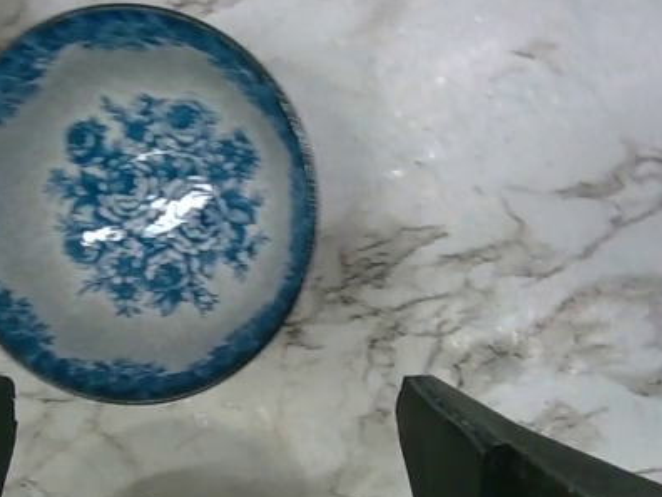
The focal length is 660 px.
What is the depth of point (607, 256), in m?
0.230
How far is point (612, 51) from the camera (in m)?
0.218
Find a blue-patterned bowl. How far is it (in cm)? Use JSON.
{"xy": [127, 179], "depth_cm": 24.3}
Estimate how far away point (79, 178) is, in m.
0.240
